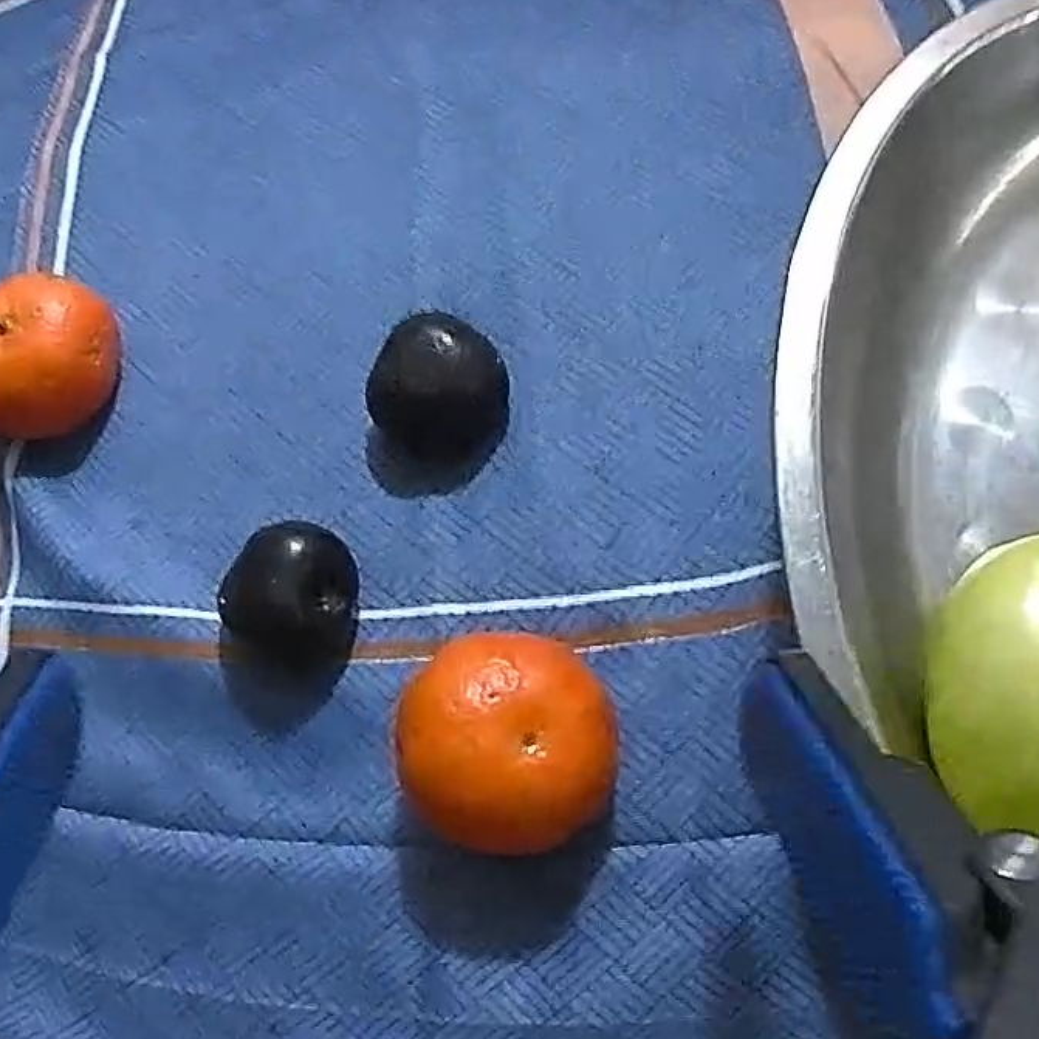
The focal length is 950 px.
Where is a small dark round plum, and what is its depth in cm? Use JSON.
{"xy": [437, 394], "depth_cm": 17.9}
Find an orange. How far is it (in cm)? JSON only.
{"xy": [505, 730], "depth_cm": 13.8}
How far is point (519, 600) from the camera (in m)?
0.173
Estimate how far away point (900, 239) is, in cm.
16.2
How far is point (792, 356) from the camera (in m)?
0.145
